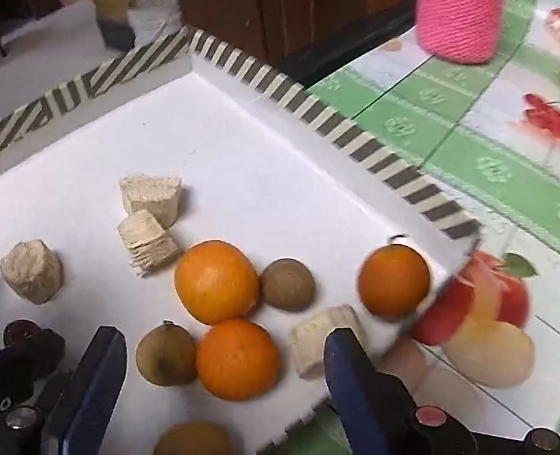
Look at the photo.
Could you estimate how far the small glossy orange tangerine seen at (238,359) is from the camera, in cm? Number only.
13.9

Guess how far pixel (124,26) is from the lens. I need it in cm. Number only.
181.5

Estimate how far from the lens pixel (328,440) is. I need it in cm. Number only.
14.5

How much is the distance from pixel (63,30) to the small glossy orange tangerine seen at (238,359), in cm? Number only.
310.5

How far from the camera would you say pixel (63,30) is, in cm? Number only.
244.8

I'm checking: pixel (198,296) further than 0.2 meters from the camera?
no

